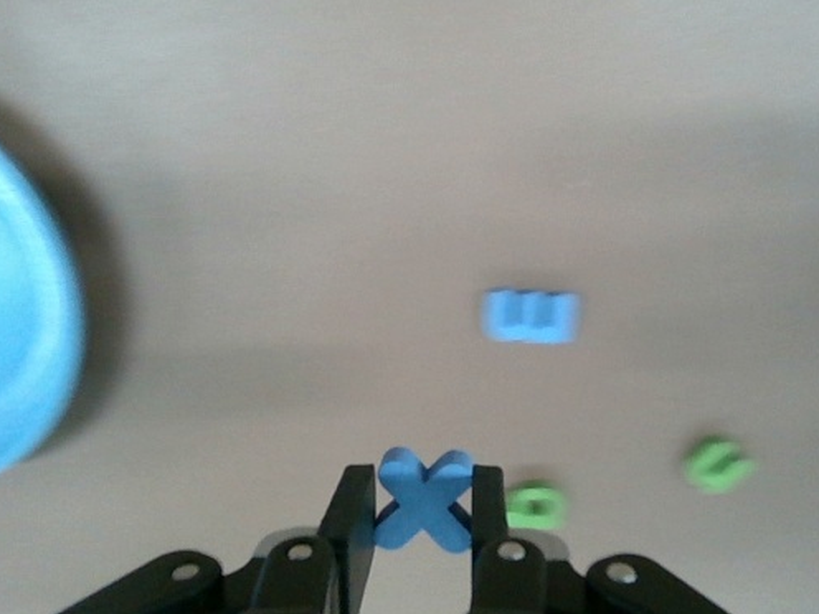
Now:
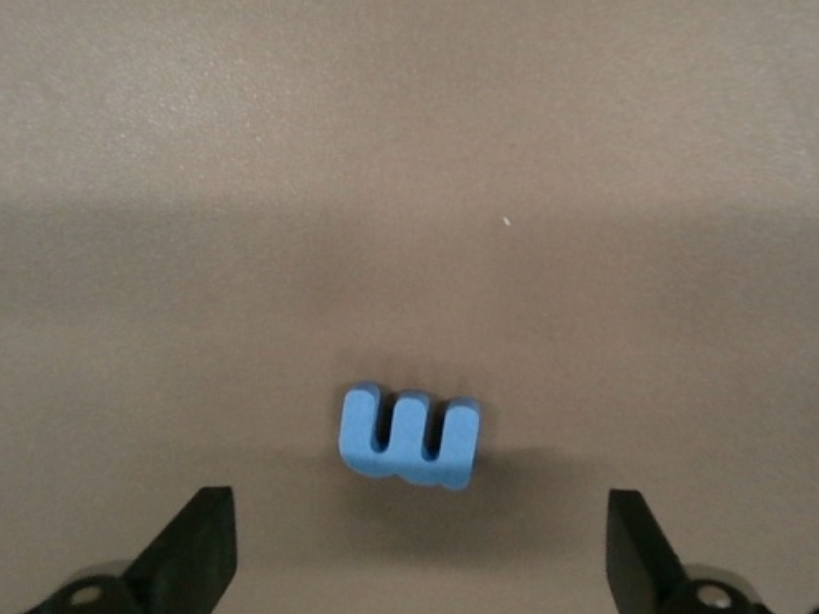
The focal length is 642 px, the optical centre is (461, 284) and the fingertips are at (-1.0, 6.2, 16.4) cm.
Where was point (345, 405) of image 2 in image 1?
[487, 302]
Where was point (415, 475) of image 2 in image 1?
[536, 338]
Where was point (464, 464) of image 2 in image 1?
[568, 328]
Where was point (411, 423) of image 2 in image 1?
[532, 308]
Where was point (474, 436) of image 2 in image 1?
[573, 311]
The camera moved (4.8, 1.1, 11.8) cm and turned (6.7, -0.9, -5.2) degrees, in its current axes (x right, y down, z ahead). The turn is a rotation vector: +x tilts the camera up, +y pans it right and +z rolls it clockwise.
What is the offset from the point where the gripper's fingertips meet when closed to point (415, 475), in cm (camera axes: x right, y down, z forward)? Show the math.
Match in image 1: (536, 338)
Lens distortion: small
Without the rotation = (536, 338) rotated by (-6.7, 0.9, 5.2) degrees = (539, 422)
Disparity in x = 539 - 415 = 124 px
Pixels from centre = 539 - 461 = 78 px
Depth = (focal length × move right - pixels from centre × move ahead) / disparity = (642 × 4.8 - 78 × 11.8) / 124 = (3081.6 - 920.4) / 124 = 2161.2 / 124 = 17.4 cm
Right of the camera = (x - centre x) × depth / focal length = (415 - 461) × 17.4 / 642 = -1.2 cm
Down from the camera = (y - centre y) × depth / focal length = (475 - 284) × 17.4 / 642 = 5.2 cm
From the fingertips = (right, down, depth) - fingertips = (-1.2, 5.2, 17.4) - (-1.0, 6.2, 16.4) = (-0.2, -1.0, 1.0) cm
Between the fingers? maybe
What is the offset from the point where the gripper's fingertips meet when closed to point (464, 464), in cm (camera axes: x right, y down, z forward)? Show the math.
Match in image 1: (568, 328)
Lens distortion: small
Without the rotation = (568, 328) rotated by (-6.7, 0.9, 5.2) degrees = (572, 415)
Disparity in x = 572 - 464 = 108 px
Pixels from centre = 572 - 461 = 111 px
Depth = (focal length × move right - pixels from centre × move ahead) / disparity = (642 × 4.8 - 111 × 11.8) / 108 = (3081.6 - 1309.8) / 108 = 1771.8 / 108 = 16.4 cm
Right of the camera = (x - centre x) × depth / focal length = (464 - 461) × 16.4 / 642 = 0.1 cm
Down from the camera = (y - centre y) × depth / focal length = (464 - 284) × 16.4 / 642 = 4.6 cm
From the fingertips = (right, down, depth) - fingertips = (0.1, 4.6, 16.4) - (-1.0, 6.2, 16.4) = (1.1, -1.6, 0.0) cm
Between the fingers? maybe
